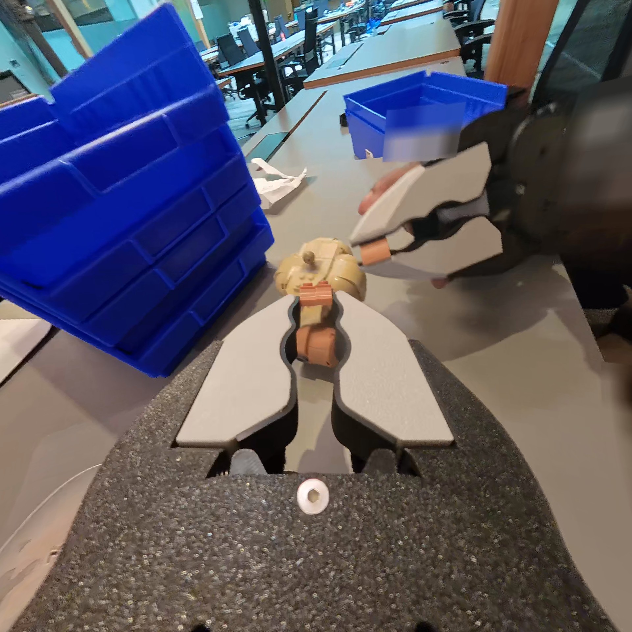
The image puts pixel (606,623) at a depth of 4.0 centimeters.
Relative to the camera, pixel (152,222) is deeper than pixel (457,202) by 4.3 centimeters.
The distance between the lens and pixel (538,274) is 25.2 centimeters.
